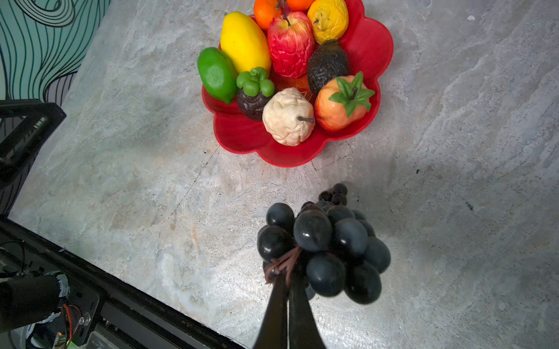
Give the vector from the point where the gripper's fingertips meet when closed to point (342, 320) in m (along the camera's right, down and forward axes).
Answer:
(0.062, 0.105, 0.125)

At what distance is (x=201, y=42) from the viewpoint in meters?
0.391

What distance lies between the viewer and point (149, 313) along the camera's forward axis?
280 mm

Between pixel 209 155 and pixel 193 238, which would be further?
pixel 209 155

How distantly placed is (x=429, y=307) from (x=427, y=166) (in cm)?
14.2

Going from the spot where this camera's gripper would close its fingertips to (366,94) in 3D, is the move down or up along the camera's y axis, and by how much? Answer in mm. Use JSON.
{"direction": "up", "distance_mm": 124}

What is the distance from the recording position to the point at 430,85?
25.5cm

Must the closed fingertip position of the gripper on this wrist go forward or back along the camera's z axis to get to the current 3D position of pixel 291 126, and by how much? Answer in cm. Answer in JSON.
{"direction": "forward", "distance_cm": 11.7}

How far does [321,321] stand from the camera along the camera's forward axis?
0.736 feet

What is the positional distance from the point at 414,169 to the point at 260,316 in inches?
9.92

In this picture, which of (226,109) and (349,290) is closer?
(349,290)

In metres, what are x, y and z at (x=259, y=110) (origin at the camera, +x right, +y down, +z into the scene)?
(-0.038, -0.078, 0.268)

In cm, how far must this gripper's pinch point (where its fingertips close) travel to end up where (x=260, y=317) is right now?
19.2

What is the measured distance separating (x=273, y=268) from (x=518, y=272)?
0.255m

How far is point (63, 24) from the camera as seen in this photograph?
19.28 inches

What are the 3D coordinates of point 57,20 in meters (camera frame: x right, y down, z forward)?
(-0.563, -0.346, 0.480)

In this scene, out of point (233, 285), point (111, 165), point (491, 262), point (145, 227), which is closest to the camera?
point (491, 262)

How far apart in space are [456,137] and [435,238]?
11.5 cm

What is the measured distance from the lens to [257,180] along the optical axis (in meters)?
0.288

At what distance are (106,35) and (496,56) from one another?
30.50 inches

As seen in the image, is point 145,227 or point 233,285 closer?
point 233,285

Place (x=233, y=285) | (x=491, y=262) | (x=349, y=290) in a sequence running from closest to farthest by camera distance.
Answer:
(x=349, y=290) < (x=491, y=262) < (x=233, y=285)

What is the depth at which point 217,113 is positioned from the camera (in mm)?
275

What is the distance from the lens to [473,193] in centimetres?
21.5

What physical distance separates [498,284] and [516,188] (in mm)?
95

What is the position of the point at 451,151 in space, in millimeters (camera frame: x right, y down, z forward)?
(192, -22, 231)

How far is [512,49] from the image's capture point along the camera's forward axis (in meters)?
0.239
